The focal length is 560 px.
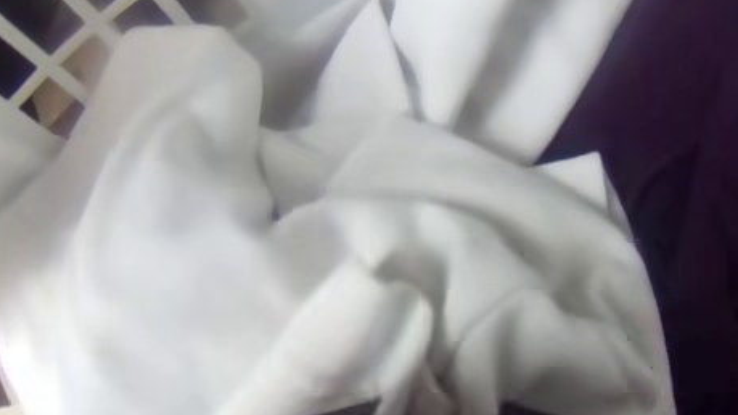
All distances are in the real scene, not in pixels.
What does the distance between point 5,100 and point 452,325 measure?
15.0 cm

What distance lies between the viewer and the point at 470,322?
0.358 feet

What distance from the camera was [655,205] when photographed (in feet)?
0.430

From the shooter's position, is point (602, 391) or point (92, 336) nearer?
point (602, 391)

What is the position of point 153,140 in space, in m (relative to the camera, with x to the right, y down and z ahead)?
(-0.057, -0.019, 0.139)

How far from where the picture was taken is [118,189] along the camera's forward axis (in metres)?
0.136

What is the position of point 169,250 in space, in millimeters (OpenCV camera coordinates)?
(-48, 9, 127)

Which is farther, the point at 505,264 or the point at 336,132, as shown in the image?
the point at 336,132

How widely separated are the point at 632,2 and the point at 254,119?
0.111 meters

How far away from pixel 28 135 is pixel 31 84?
0.018 meters

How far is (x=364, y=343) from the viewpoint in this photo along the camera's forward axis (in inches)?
4.18

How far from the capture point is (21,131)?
0.512ft

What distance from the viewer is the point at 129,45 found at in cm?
15.8

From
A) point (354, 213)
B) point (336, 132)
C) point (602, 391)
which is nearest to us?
point (602, 391)

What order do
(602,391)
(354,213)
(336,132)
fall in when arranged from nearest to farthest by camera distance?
(602,391) → (354,213) → (336,132)

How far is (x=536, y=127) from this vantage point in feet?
0.478

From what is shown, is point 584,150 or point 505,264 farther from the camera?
point 584,150

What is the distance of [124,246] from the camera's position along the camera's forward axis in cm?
13.0

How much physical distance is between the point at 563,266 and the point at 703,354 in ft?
0.154

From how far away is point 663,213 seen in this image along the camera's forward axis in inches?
5.08

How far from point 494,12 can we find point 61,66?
0.130 meters

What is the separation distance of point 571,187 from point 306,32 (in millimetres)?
95

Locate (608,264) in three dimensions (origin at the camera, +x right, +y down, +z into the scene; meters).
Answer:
(0.056, 0.013, 0.120)
